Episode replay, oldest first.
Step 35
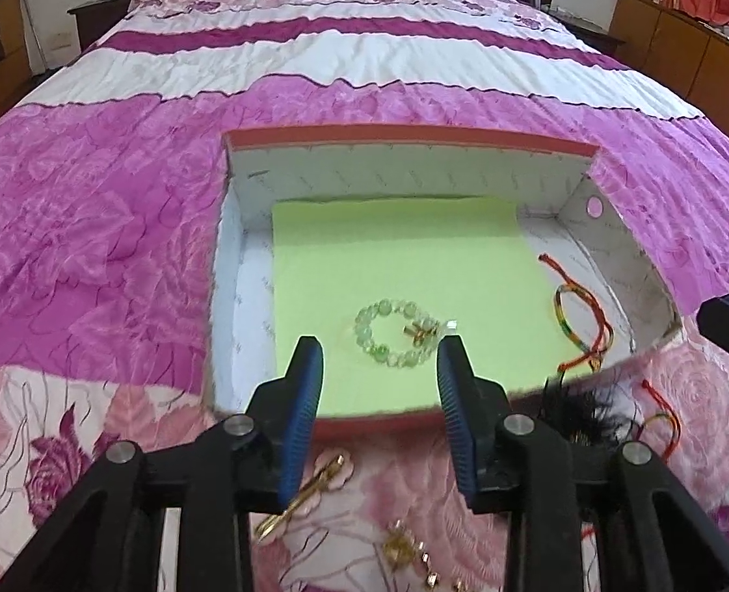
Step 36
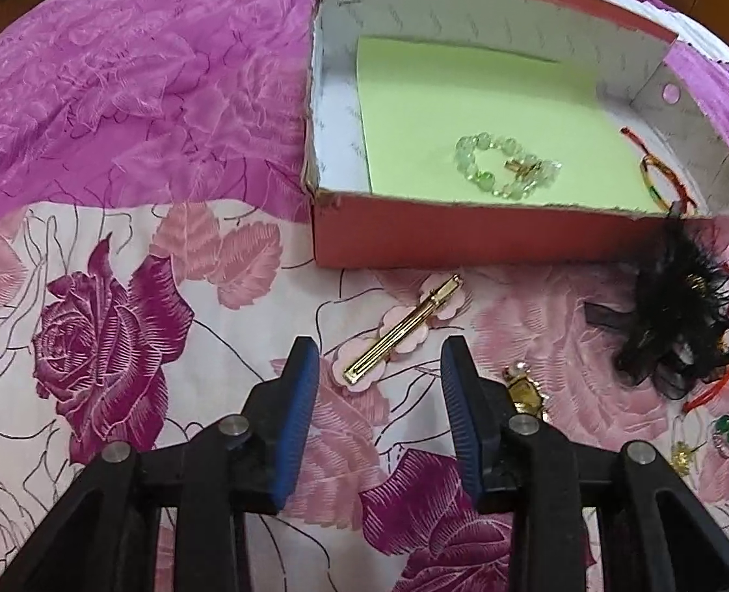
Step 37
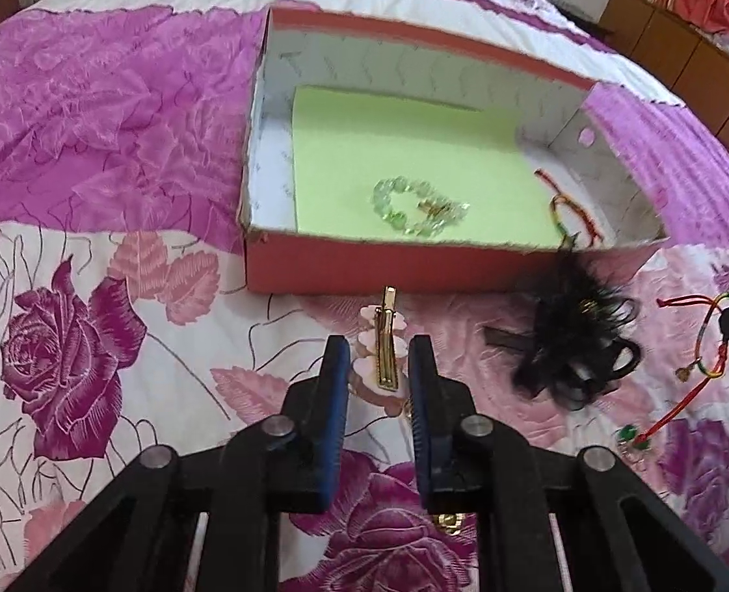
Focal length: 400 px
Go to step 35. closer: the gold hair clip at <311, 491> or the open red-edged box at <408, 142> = the gold hair clip
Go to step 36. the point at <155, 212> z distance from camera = 166 millimeters
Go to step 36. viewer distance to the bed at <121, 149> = 191 millimeters
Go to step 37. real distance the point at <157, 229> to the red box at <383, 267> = 119 millimeters
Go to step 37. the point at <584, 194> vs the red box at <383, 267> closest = the red box at <383, 267>
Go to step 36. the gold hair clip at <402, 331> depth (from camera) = 152 millimeters
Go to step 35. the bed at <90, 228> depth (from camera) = 255 millimeters
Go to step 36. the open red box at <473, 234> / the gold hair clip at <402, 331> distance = 45 millimeters
